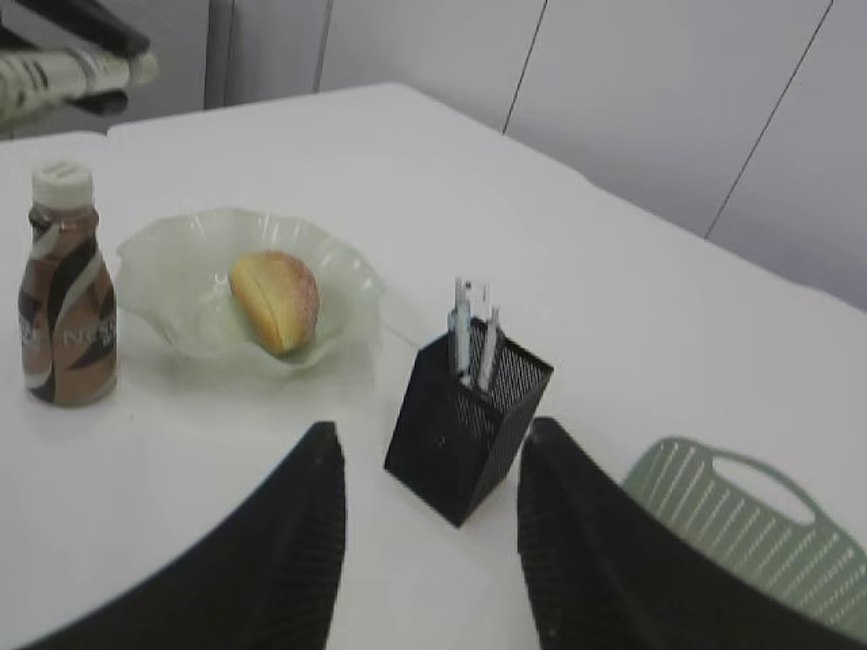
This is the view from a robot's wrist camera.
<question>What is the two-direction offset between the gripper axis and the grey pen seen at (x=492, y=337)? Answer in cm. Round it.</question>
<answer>5 centimetres right and 15 centimetres down.</answer>
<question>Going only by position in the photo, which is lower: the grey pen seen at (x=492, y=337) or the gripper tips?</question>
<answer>The gripper tips.</answer>
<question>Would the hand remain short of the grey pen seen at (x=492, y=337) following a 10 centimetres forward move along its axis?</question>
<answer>Yes</answer>
